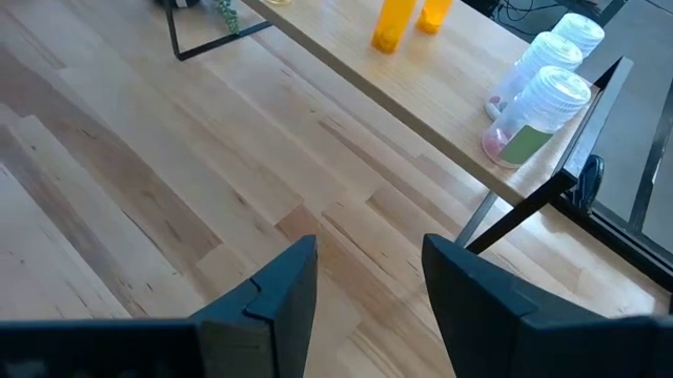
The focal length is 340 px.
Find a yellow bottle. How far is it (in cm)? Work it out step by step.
Location: (391, 24)
Opposite edges: (379, 19), (405, 28)
Span in pixels = sqrt((405 - 379)**2 + (28 - 19)**2) = 28 px
Real span ~ 2.1 cm
Depth = focal length * real span / span in pixels = 340 * 2.1 / 28 = 25.5 cm
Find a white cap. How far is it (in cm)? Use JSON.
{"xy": [575, 26], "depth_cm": 24.4}
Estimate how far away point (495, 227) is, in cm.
24.6
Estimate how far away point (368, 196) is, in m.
0.377
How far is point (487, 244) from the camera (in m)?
0.260
